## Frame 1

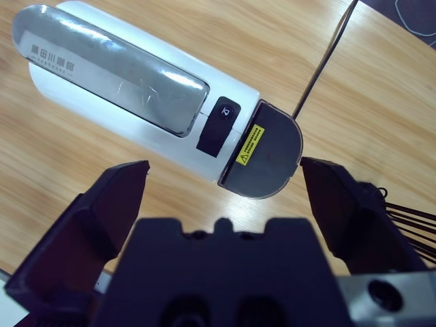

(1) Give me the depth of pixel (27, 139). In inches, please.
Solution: 14.8
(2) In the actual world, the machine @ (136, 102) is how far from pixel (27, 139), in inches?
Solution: 14.4
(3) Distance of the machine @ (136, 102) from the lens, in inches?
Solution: 6.6
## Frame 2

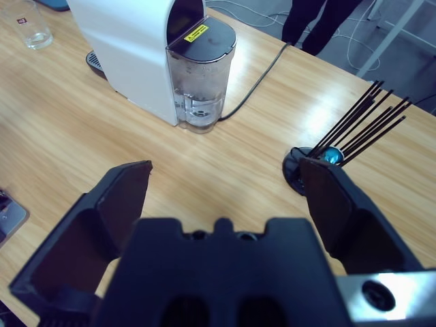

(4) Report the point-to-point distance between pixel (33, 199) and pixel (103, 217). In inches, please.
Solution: 14.7
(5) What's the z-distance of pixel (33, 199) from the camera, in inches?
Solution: 12.9
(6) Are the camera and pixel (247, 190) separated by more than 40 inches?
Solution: no
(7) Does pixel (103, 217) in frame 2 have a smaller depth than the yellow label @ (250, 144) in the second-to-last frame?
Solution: yes
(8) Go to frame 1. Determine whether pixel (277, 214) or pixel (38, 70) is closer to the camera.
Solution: pixel (38, 70)
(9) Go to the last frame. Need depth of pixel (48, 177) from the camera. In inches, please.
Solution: 13.7
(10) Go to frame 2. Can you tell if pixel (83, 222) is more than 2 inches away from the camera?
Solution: yes
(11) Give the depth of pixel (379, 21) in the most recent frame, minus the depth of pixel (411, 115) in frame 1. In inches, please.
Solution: 67.8
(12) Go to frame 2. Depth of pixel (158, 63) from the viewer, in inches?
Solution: 11.5
